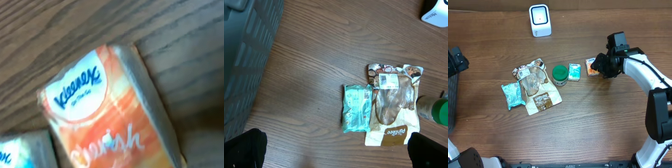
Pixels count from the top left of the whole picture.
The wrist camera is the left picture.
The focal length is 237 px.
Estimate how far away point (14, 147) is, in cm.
14.2
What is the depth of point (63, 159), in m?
0.163
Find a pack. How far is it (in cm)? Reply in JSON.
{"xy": [114, 131], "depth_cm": 10.8}
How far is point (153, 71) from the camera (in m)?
0.123
